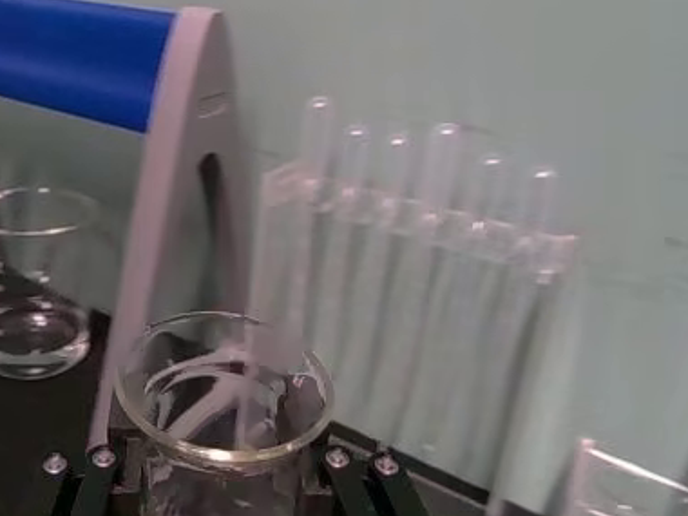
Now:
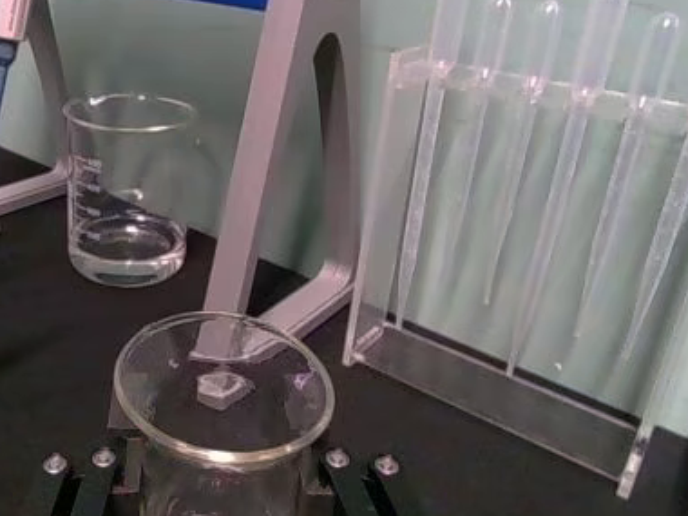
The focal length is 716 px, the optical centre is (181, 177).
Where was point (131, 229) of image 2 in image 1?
[36, 317]
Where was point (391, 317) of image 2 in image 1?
hidden
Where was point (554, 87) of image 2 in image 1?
[408, 205]
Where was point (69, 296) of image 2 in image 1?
out of view
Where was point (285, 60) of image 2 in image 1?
[165, 183]
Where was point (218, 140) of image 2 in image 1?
[119, 229]
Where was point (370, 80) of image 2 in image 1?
[255, 182]
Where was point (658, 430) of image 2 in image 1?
[512, 508]
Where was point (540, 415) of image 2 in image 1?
hidden
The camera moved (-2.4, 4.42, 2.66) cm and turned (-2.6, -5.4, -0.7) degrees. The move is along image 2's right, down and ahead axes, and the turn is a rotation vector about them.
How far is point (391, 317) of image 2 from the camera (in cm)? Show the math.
Match in image 1: hidden, so can't triangulate
Depth by eye ≈ 47.9 cm
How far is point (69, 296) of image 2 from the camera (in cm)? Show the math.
Match in image 1: out of view, so can't triangulate
Depth by eye ≈ 48.3 cm
